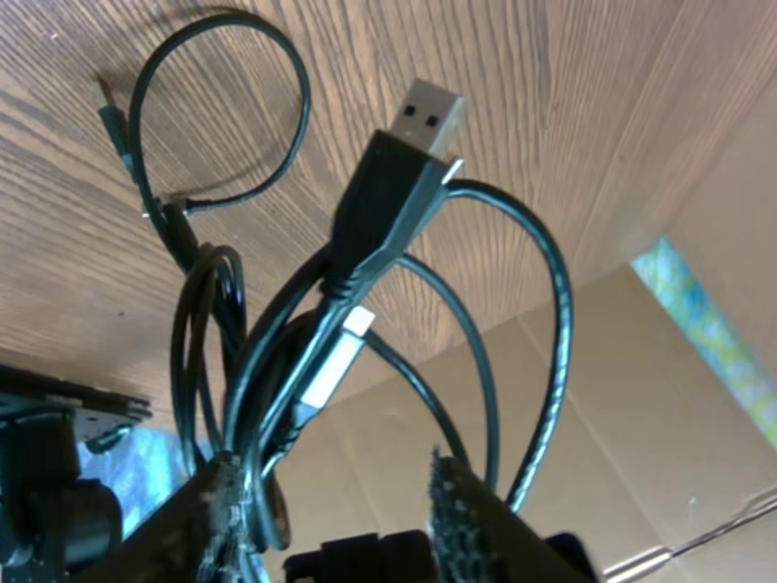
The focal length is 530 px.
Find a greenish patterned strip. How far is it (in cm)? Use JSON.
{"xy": [659, 266], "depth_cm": 91.2}
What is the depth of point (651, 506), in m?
0.804
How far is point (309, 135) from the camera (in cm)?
33.8
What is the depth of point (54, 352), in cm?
44.4
